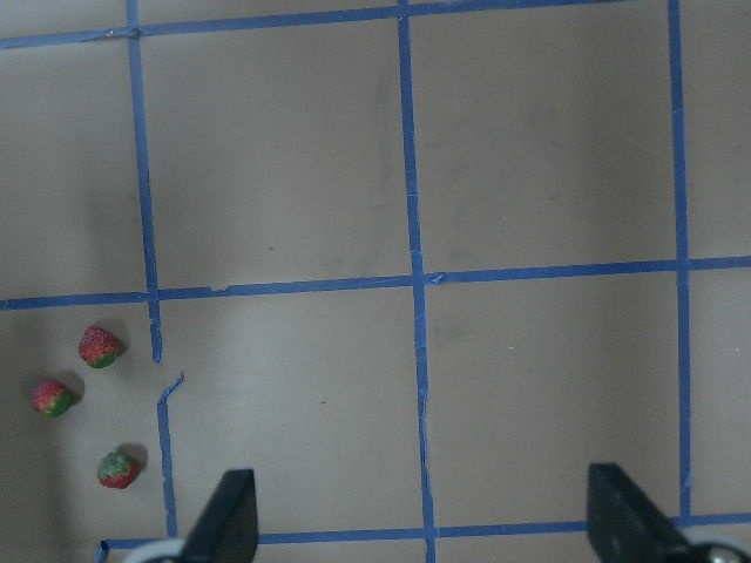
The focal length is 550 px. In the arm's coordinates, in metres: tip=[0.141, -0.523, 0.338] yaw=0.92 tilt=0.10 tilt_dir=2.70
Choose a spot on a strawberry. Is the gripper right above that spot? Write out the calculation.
Strawberry: at (100, 346)
Where the gripper would land: (403, 345)
Error right in the picture ~ -0.273 m
Error up in the picture ~ 0.006 m
Picture right, in the arm's axes = (cos(yaw), sin(yaw)) = (cos(0.92), sin(0.92)) = (0.606, 0.796)
Picture up, in the arm's axes = (-sin(yaw), cos(yaw)) = (-0.796, 0.606)
Move = error right * picture right + error up * picture up = -0.273 * (0.606, 0.796) + 0.006 * (-0.796, 0.606) = (-0.170, -0.214) m
New position = tip + move = (0.141, -0.523) + (-0.170, -0.214) = (-0.029, -0.737) m
Length of the move = sqrt((-0.170)**2 + (-0.214)**2) = 0.273 m
Lined up (within 0.02 m)? 0.273 >= 0.02, so no
